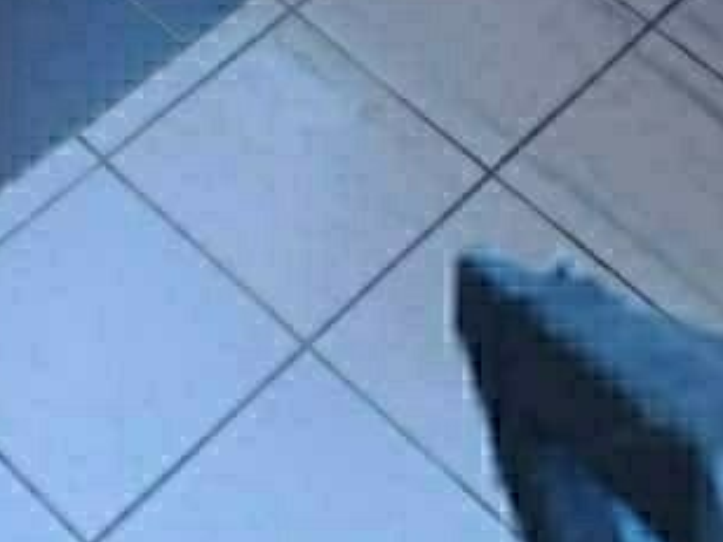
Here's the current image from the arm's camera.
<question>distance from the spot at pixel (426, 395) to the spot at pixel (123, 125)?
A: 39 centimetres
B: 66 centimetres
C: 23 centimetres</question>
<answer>A: 39 centimetres</answer>
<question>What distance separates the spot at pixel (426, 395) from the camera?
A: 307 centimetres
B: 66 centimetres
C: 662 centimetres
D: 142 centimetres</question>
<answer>D: 142 centimetres</answer>
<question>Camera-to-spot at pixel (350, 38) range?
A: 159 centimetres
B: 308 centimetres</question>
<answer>A: 159 centimetres</answer>
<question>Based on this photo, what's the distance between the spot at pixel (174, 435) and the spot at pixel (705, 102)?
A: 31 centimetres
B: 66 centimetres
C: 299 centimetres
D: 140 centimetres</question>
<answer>B: 66 centimetres</answer>
